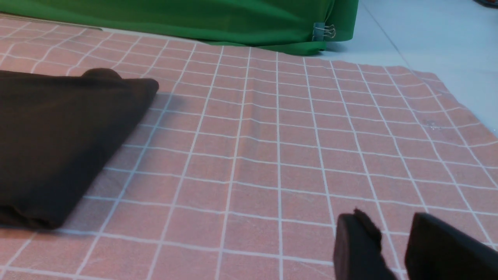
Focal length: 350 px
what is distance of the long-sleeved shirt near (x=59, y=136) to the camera ~33.1 cm
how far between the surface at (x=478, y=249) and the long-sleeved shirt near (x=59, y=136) ~34.3 cm
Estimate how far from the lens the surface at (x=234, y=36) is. ~63.5 cm
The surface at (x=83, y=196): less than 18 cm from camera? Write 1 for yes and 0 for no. 0
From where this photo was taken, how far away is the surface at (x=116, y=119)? ~37.6 cm
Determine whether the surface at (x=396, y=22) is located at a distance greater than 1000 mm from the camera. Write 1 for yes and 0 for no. 0
